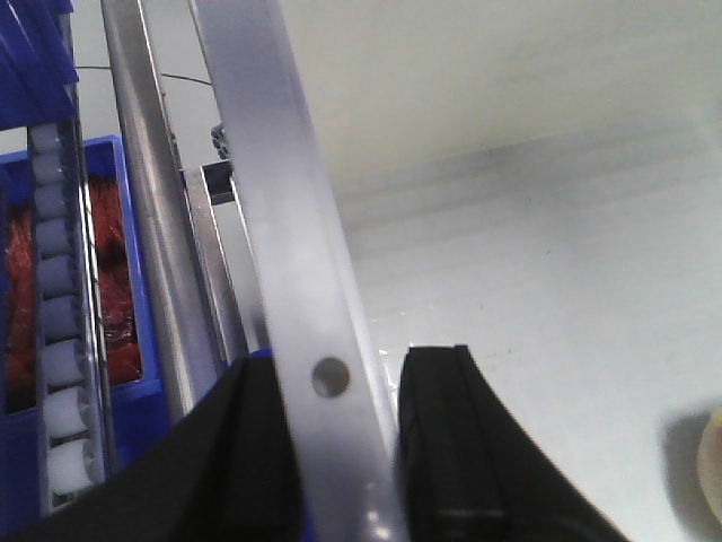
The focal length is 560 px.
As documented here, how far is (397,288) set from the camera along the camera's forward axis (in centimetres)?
32.6

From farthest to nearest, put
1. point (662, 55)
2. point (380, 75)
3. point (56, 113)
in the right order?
point (56, 113)
point (662, 55)
point (380, 75)

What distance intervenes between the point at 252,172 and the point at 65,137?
0.465m

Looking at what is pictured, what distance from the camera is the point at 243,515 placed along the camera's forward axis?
0.255ft

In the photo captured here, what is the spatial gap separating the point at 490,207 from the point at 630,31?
120 mm

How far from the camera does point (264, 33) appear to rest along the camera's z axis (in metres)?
0.101

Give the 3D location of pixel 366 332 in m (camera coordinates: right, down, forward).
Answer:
(0.003, 0.013, 0.083)

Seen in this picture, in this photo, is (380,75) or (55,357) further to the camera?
(55,357)

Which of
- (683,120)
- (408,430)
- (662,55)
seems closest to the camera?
(408,430)

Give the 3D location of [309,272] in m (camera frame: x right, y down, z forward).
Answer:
(-0.005, 0.004, 0.087)

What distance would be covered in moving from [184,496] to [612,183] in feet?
1.177

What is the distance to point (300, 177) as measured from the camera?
0.093 metres

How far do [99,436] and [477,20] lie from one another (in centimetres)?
33.2

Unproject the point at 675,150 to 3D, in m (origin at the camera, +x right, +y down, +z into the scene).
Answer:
(0.222, -0.064, 0.374)

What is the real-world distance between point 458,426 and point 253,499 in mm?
33

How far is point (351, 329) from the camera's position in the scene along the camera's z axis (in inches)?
3.25

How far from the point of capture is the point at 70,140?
0.490m

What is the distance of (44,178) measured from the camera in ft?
1.524

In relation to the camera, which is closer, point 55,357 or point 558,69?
point 558,69

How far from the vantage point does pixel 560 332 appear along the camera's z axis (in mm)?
326

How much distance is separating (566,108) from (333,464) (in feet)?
1.005

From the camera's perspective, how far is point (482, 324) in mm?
322
